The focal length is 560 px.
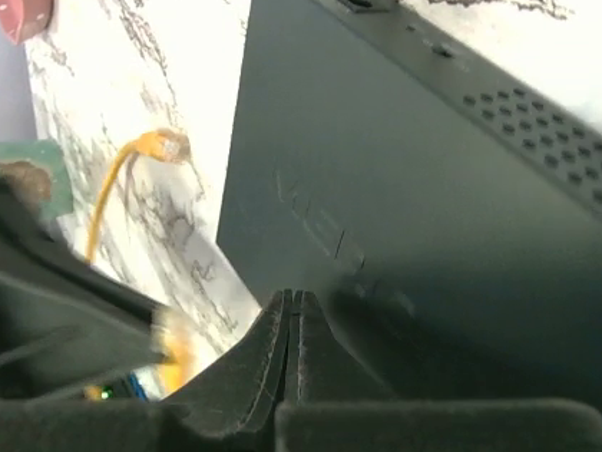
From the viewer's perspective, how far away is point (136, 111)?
12.67 inches

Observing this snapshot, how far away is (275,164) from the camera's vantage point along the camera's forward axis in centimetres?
15.6

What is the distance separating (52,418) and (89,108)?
0.41 meters

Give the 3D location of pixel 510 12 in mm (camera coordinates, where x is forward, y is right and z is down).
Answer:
(114, 43, -44)

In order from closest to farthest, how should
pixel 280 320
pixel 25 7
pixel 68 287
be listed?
pixel 280 320, pixel 68 287, pixel 25 7

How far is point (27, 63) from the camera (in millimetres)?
564

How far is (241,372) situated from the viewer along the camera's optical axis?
3.55 inches

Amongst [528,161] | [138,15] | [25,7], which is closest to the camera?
[528,161]

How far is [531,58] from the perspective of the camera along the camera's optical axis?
0.11 m

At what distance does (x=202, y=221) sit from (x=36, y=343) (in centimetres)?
9.0

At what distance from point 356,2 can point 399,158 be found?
0.04 meters

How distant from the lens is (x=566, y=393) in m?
0.09

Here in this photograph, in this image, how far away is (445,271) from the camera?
0.363ft

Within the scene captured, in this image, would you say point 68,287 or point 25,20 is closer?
point 68,287

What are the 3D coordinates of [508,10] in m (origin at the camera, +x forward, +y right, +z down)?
(0.115, 0.043, -0.044)

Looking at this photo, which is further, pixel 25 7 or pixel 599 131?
pixel 25 7

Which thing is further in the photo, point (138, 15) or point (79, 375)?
point (138, 15)

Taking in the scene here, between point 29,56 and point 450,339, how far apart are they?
0.56 m

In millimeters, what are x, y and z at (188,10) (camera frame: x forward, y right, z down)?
(238, -47, -90)

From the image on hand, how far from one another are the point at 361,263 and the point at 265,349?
0.134 feet

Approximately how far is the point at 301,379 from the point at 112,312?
6.10 inches

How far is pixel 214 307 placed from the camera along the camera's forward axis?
0.29 m

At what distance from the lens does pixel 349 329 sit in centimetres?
14.4
